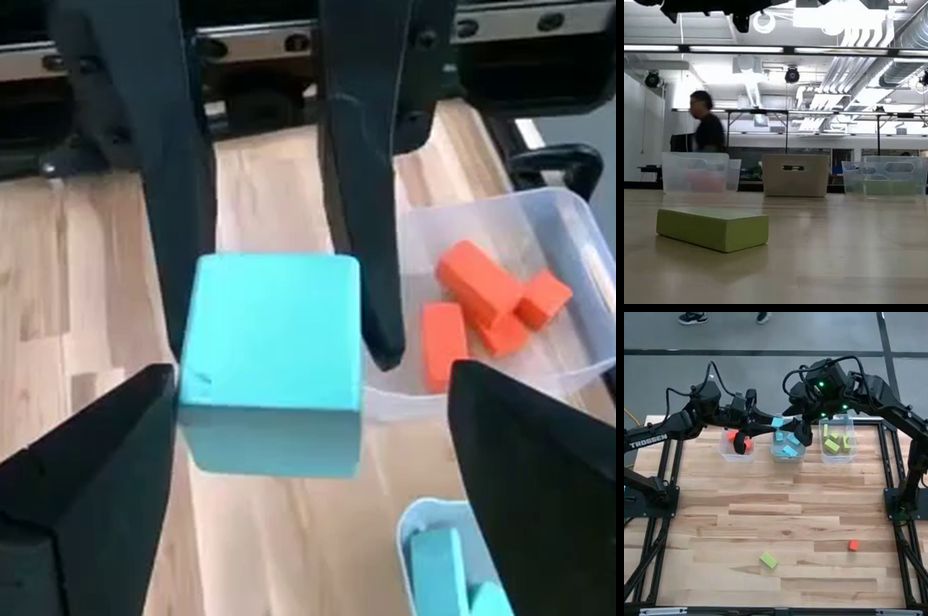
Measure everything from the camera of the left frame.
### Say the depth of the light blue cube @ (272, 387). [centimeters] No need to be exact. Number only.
11

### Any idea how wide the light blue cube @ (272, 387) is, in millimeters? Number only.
30

